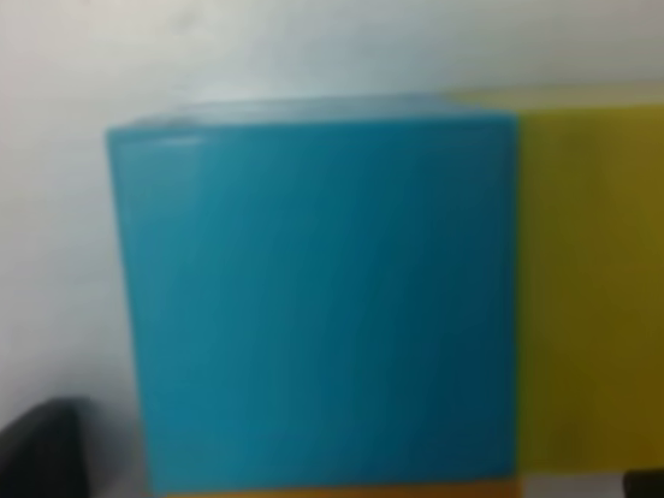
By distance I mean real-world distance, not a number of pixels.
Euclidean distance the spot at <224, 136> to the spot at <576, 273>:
3.7 centimetres.
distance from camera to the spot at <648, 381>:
7.7 centimetres.
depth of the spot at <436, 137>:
6.8 centimetres.
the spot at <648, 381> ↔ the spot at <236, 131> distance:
5.0 centimetres.
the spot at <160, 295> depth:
7.0 centimetres.
